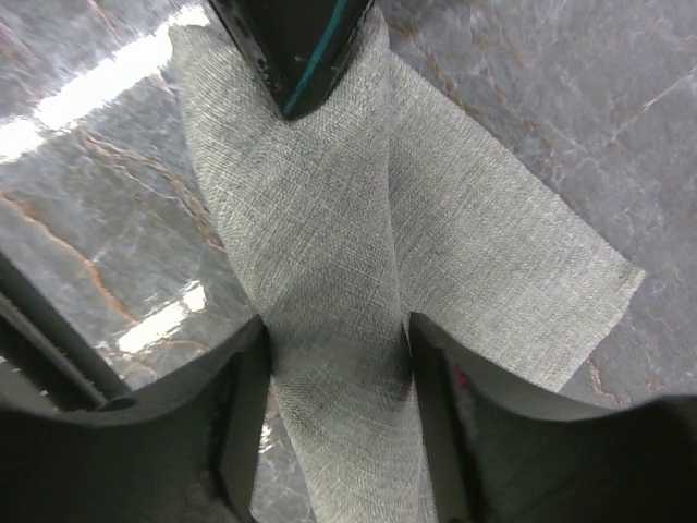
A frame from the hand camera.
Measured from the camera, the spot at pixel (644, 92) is 16.2 cm away.
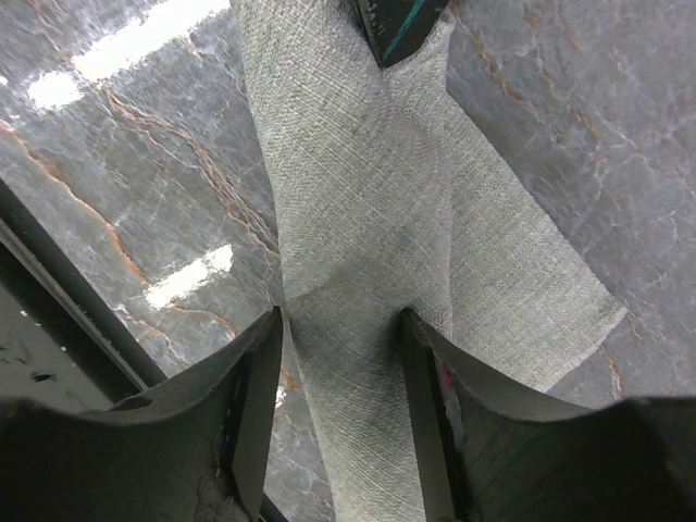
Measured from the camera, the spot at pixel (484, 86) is 13.9 cm away.
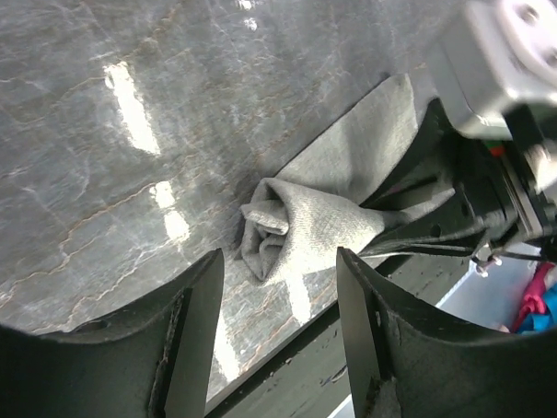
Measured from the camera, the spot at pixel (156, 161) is 17.2 cm away.
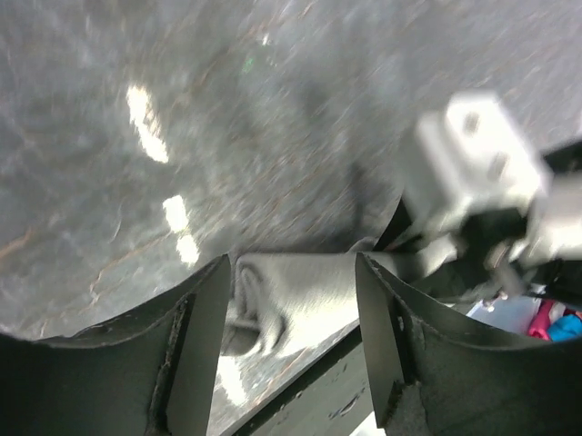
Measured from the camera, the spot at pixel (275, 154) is 20.7 cm away.
